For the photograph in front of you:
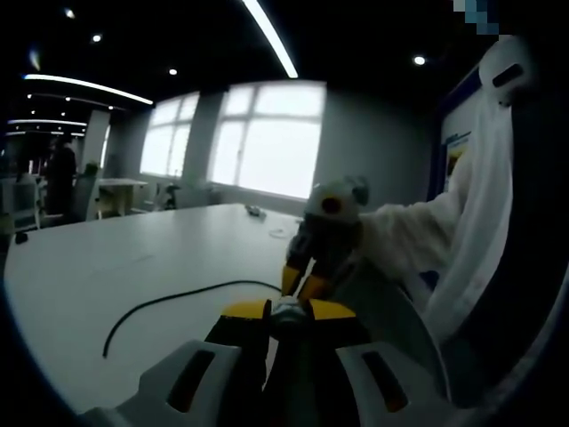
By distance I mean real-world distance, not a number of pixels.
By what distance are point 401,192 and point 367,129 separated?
908mm

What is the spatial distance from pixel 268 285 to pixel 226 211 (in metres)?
1.246

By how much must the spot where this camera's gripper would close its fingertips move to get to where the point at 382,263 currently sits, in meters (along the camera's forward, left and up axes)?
(0.200, -0.177, -0.033)

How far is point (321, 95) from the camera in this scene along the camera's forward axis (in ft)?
7.213

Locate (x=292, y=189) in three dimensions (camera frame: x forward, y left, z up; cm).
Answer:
(248.2, -7.6, 34.9)

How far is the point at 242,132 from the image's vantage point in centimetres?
259.2

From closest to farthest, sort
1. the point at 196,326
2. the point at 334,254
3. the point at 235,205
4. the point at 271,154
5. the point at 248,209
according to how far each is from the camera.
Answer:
the point at 334,254 < the point at 196,326 < the point at 248,209 < the point at 235,205 < the point at 271,154

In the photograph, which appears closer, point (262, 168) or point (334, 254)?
point (334, 254)

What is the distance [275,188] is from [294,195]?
29.3cm

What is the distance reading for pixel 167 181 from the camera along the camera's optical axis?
9.975 feet

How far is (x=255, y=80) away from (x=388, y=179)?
243.2cm

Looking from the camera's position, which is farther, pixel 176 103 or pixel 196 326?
pixel 176 103

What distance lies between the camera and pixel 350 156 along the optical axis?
86.04 inches

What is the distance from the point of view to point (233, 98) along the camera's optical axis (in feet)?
8.382

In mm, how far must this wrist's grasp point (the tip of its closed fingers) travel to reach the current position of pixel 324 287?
95

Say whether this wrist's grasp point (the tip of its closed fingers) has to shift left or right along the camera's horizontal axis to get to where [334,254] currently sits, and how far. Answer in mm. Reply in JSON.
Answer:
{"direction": "right", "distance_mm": 58}

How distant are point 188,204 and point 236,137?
5.053ft

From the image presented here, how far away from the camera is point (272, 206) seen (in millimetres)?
2597

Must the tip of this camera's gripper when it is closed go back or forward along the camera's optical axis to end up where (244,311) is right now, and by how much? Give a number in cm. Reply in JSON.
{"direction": "back", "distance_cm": 3.0}

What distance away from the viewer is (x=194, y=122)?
108.01 inches

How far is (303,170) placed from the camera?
2411mm

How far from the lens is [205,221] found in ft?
3.988

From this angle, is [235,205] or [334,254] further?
[235,205]

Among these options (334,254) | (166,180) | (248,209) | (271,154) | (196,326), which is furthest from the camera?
(166,180)

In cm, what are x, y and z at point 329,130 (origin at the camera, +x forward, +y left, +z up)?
(222.0, -54.5, 109.9)

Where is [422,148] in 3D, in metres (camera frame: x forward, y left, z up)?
(1.877, -1.769, 0.878)

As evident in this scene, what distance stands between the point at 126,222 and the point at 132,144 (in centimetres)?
428.6
